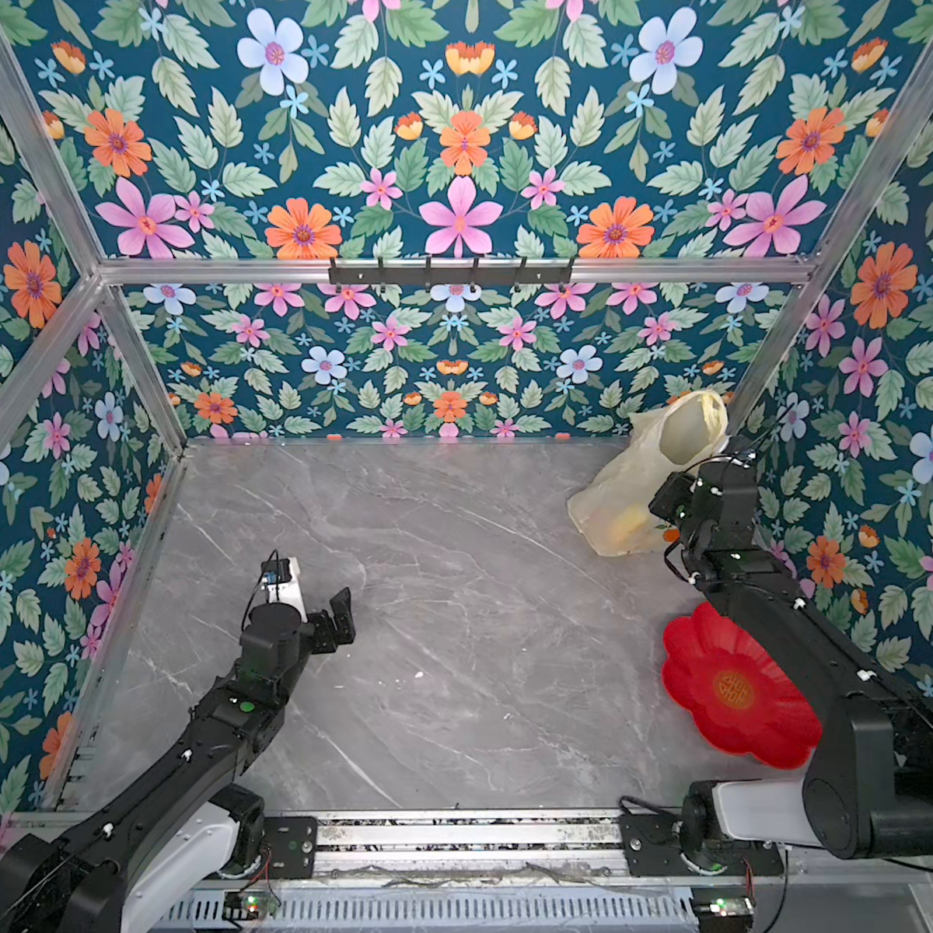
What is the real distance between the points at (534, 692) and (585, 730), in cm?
9.1
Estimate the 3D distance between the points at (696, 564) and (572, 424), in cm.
63.9
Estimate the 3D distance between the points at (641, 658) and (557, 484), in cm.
37.8
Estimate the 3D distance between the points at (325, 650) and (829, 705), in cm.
56.1
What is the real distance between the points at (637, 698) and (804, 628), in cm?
40.7
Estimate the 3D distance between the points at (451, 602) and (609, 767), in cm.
34.8
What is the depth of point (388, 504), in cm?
112.5
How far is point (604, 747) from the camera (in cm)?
84.1
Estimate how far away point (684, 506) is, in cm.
75.3
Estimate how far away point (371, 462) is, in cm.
120.1
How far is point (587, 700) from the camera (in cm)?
88.7
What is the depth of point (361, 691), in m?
0.895
